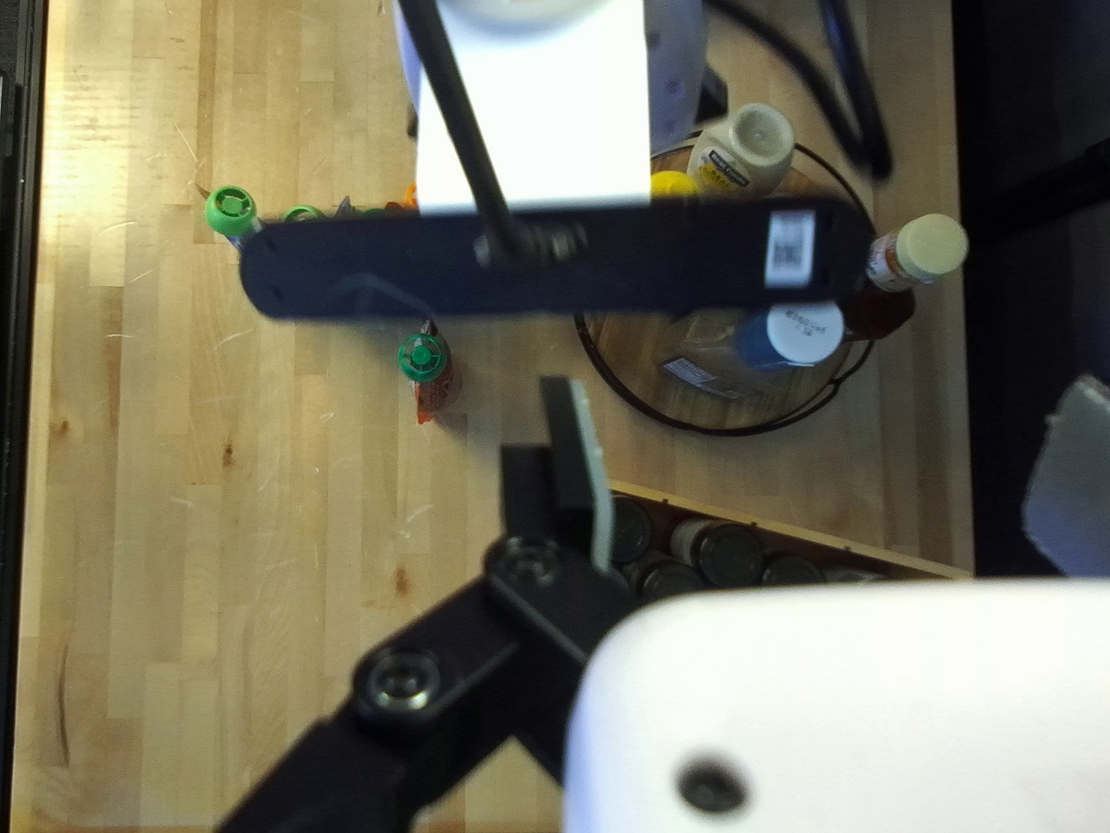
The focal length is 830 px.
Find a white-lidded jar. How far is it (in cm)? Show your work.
Position in the image: (920, 253)
Endpoints: (902, 226), (930, 281)
Size in the image = sqrt((930 - 902)^2 + (281 - 226)^2) = 62 px
Physical size: about 3.4 cm
Depth = focal length * physical size / size in the image = 830 * 3.4 / 62 = 45.5 cm
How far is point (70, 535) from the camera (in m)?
0.67
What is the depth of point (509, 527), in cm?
13.2
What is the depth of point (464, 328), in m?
0.69
